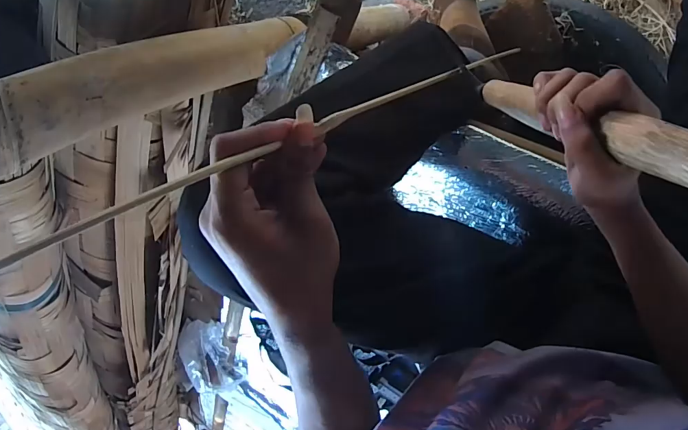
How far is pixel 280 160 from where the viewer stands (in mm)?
234

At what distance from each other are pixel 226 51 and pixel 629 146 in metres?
0.436

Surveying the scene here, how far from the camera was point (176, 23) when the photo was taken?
476 mm

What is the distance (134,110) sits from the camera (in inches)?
16.22

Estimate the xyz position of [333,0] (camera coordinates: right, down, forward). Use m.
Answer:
(-0.025, -0.280, 0.512)

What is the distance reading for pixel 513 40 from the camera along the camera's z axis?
538 millimetres

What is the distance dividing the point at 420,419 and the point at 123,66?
41.2 centimetres

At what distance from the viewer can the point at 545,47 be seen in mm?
528

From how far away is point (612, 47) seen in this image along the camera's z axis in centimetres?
50.9

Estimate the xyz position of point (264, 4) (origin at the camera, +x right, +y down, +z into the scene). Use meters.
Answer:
(-0.282, -0.638, 1.201)

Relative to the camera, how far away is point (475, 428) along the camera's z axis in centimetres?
25.5

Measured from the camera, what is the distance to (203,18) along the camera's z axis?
20.45 inches

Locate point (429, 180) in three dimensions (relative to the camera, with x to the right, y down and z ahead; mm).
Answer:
(120, -48, 581)

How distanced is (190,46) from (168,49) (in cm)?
3.1

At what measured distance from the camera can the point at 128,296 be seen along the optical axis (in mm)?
715
